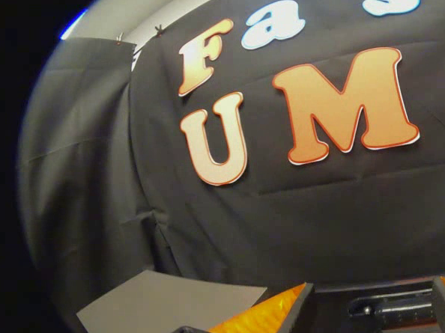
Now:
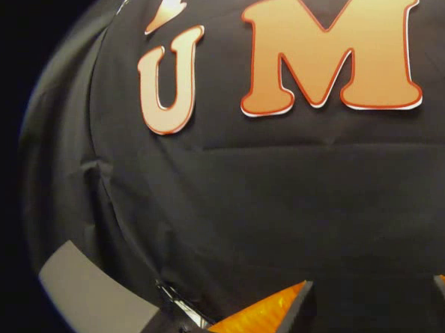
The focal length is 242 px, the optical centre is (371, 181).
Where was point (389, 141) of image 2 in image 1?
[403, 169]
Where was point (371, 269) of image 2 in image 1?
[410, 271]
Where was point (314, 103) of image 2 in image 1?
[343, 149]
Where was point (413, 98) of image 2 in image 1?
[413, 134]
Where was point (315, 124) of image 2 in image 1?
[346, 165]
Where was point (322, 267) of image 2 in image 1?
[370, 275]
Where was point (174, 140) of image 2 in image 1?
[231, 189]
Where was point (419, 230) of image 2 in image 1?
[440, 232]
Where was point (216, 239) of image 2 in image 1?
[275, 266]
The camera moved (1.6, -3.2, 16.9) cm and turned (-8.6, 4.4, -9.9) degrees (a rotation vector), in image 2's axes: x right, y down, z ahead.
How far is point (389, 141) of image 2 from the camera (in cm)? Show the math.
In image 1: (403, 169)
Lens distortion: too large to triangulate
Depth by eye ≈ 46.7 cm
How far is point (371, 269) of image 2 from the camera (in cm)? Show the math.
In image 1: (410, 271)
Lens distortion: too large to triangulate
Depth by eye ≈ 56.5 cm
